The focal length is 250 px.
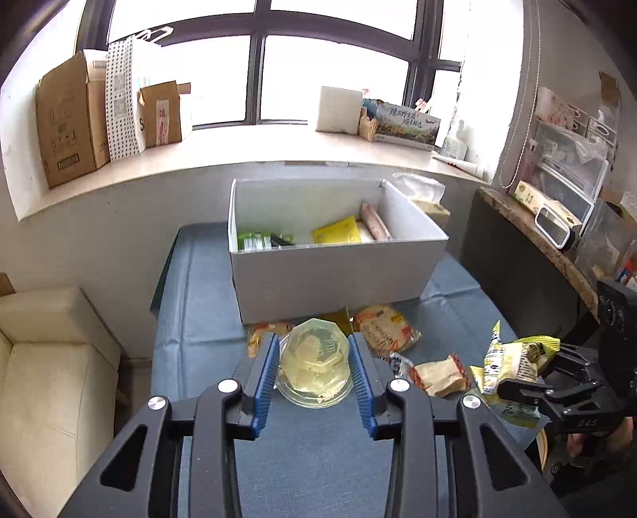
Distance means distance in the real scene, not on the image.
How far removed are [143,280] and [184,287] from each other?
0.998 feet

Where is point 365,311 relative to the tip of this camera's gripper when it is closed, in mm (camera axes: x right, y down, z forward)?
(71, 14, 200)

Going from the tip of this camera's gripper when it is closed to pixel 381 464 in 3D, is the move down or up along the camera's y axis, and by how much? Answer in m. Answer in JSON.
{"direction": "down", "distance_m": 0.165}

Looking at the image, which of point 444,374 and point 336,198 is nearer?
point 444,374

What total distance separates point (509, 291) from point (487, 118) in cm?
93.2

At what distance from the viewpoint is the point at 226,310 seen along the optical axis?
1.078 feet

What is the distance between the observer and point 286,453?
20.1 centimetres

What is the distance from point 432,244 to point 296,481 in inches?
12.90

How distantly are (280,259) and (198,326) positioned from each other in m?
0.156

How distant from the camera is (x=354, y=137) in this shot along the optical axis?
2.454ft

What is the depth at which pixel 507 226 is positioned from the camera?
80.6 cm

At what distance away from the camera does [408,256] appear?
0.304 meters

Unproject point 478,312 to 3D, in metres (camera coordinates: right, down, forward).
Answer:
(0.300, 0.067, 0.371)

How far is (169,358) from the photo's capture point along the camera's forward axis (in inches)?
10.24

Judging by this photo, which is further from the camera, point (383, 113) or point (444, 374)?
point (383, 113)

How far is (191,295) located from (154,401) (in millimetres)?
305

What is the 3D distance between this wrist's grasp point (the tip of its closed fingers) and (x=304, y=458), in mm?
166

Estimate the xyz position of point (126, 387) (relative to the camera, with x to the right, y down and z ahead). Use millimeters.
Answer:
(-740, 440, 679)

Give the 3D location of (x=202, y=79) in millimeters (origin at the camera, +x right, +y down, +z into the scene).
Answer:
(-440, -769, 650)

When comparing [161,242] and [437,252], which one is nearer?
[437,252]

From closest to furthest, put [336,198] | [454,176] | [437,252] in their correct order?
[437,252]
[336,198]
[454,176]

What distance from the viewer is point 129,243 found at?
45.4cm

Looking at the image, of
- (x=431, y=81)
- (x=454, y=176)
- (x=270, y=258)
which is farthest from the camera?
(x=431, y=81)

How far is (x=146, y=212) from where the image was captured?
16.77 inches

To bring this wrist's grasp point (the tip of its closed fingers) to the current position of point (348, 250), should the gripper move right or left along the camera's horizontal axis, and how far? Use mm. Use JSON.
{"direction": "right", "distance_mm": 39}

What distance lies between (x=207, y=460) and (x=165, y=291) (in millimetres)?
367

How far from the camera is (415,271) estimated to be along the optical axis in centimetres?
33.2
